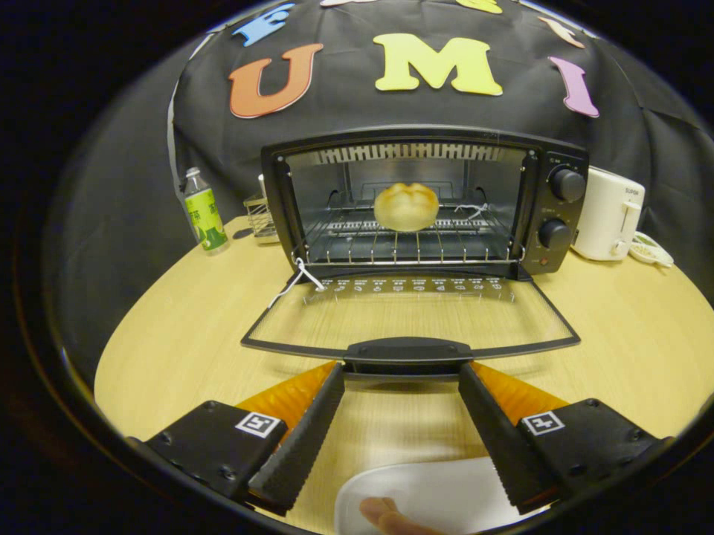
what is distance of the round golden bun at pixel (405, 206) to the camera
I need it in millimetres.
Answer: Its depth is about 232 millimetres.
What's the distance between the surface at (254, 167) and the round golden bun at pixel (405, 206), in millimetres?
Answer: roughly 556 millimetres
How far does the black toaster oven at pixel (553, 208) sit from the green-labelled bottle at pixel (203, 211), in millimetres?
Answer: My estimate is 540 millimetres.
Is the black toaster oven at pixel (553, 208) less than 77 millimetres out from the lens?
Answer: no
